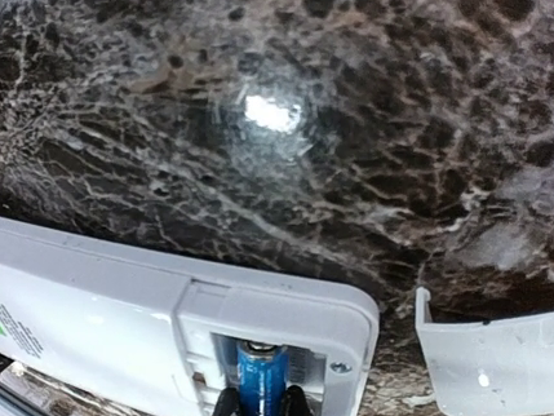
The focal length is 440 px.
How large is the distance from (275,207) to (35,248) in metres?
0.056

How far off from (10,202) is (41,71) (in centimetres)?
4.5

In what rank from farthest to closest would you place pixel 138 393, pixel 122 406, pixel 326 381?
pixel 122 406, pixel 138 393, pixel 326 381

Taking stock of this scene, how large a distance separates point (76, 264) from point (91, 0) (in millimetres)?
52

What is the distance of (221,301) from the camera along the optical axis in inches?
3.05

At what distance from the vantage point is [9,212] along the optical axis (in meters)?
0.102

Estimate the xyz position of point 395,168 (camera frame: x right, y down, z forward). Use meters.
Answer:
(0.017, -0.006, 0.062)

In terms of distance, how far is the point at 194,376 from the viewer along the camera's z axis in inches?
3.50

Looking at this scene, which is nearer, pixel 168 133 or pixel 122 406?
pixel 168 133

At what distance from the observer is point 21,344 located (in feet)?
0.353

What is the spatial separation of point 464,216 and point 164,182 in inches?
2.02

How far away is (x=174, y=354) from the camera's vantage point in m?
0.083

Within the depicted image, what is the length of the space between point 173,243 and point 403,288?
4.6cm

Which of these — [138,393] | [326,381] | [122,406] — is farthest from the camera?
[122,406]

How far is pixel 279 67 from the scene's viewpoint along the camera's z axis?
5.8 centimetres

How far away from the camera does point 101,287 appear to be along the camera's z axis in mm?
80

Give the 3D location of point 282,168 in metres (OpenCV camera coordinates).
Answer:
(0.001, -0.006, 0.068)

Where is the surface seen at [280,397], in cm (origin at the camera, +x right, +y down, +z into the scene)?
(0.1, 3.9, 8.6)

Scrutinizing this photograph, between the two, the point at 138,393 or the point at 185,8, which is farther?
the point at 138,393

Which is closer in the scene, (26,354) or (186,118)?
(186,118)

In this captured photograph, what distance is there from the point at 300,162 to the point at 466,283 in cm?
3.6

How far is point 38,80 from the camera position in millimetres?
72

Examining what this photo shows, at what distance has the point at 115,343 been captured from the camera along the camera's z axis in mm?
87
